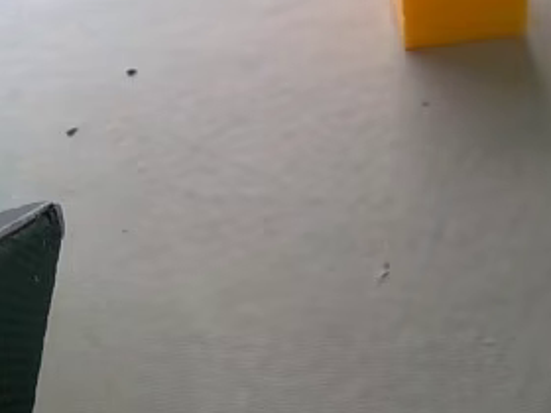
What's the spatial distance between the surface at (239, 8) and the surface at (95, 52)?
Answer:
roughly 4.7 cm
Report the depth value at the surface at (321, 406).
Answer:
roughly 14.4 cm
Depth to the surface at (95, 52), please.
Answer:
roughly 24.0 cm
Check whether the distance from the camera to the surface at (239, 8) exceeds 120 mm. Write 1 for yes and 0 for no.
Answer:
1
